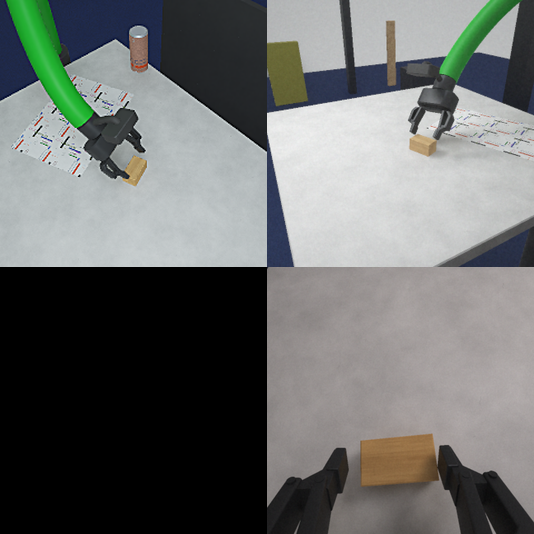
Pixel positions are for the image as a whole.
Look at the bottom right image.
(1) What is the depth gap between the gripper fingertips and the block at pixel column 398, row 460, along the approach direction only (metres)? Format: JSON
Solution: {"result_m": 0.006}
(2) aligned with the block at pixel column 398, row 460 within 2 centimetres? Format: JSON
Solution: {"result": true}
